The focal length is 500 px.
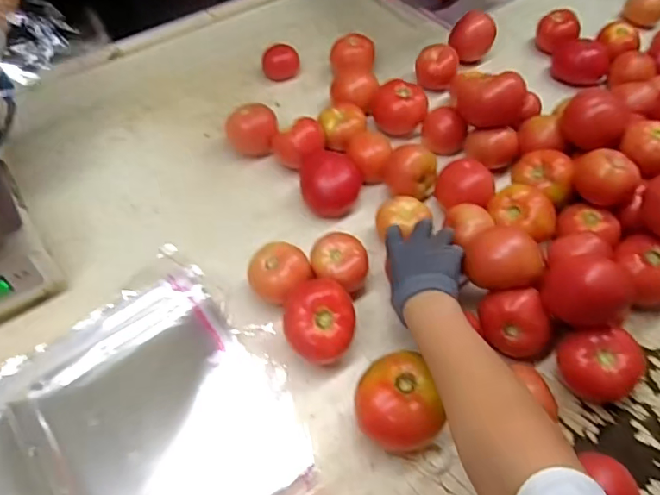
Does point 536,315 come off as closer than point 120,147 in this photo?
Yes

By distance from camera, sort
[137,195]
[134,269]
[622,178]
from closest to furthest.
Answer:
1. [622,178]
2. [134,269]
3. [137,195]

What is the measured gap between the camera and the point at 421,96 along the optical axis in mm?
778

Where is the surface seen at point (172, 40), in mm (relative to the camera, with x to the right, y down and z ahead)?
(-299, -391, 944)

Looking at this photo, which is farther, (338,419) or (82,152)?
(82,152)

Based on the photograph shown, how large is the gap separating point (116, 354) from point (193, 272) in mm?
138

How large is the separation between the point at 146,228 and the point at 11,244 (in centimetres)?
17.4

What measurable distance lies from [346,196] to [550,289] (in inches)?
11.52

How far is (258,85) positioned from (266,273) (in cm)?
43.2

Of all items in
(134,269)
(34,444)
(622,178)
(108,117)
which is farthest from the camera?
(108,117)

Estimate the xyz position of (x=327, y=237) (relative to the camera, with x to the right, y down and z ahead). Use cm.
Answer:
(-0.3, -1.3, 64.3)

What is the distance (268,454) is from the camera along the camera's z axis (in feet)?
1.783

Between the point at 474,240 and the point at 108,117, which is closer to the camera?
the point at 474,240

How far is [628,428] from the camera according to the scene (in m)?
0.555

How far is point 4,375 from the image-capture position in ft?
1.915

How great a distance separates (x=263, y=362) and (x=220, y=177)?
30.6 cm

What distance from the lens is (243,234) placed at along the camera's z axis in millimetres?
700

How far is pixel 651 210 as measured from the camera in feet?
2.030

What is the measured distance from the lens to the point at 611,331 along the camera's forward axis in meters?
0.550

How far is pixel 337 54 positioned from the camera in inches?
34.05

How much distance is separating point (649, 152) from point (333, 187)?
421 millimetres

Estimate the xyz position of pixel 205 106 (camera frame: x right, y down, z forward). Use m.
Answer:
(-0.213, -0.241, 0.853)

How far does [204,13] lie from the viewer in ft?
3.225
